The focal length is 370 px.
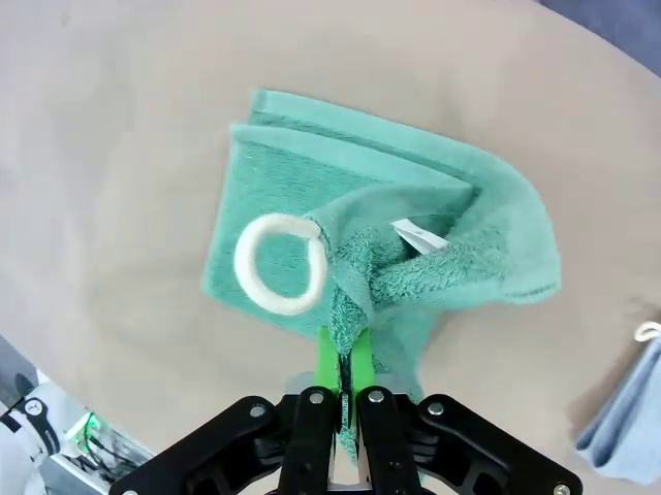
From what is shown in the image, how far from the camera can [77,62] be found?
29.5cm

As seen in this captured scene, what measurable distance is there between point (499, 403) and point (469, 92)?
263 millimetres

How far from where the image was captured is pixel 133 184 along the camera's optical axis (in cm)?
31.3

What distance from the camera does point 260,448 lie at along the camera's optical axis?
92 mm

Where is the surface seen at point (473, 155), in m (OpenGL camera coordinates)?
(0.101, 0.071, -0.248)

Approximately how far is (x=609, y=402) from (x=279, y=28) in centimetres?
44.3

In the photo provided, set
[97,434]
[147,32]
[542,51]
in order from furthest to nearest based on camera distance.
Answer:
[97,434] > [147,32] > [542,51]

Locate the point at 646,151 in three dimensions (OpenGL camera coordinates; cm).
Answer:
(25.4, 8.4, -21.8)

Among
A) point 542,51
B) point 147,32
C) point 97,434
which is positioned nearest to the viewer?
point 542,51

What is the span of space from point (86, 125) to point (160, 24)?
0.130 metres

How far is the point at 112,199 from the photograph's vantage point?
323 mm

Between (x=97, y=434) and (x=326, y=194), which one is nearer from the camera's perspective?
(x=326, y=194)

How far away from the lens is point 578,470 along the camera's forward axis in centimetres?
29.9

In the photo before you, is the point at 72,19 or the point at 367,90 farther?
the point at 72,19

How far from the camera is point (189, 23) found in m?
0.266

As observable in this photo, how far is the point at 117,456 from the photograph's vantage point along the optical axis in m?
0.622

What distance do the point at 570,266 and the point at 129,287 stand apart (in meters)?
0.406

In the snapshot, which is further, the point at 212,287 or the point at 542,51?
the point at 212,287

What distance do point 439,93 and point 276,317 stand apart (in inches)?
8.75

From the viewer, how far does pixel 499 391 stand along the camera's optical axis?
0.293 meters

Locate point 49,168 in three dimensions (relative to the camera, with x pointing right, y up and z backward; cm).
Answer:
(-32.4, 9.8, -33.4)

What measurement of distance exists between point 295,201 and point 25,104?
38.2 centimetres

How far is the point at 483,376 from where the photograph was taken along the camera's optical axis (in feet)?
0.958
